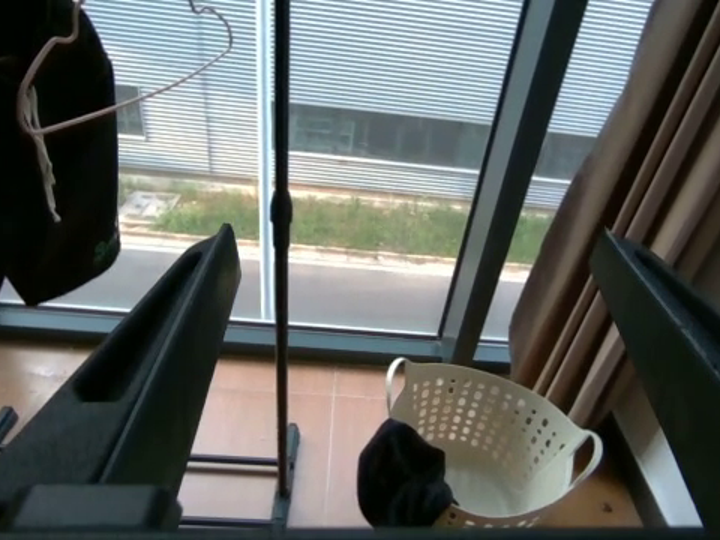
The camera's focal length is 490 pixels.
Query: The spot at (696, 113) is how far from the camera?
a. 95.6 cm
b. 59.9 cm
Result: a
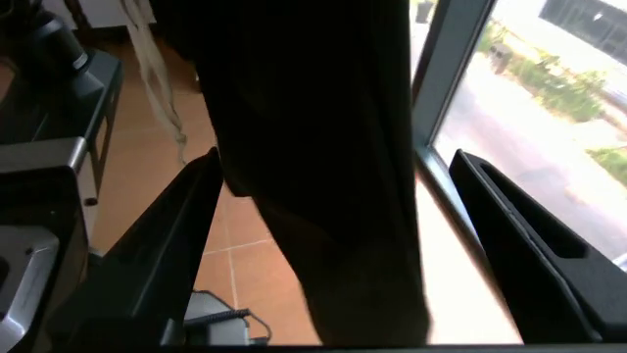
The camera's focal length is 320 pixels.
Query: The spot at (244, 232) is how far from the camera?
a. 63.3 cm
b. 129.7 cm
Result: b
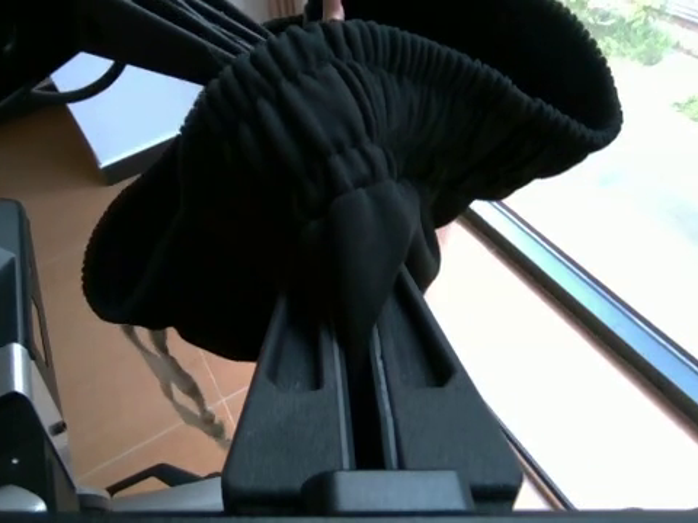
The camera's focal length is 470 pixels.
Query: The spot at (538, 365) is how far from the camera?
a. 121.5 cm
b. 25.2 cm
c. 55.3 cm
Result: a
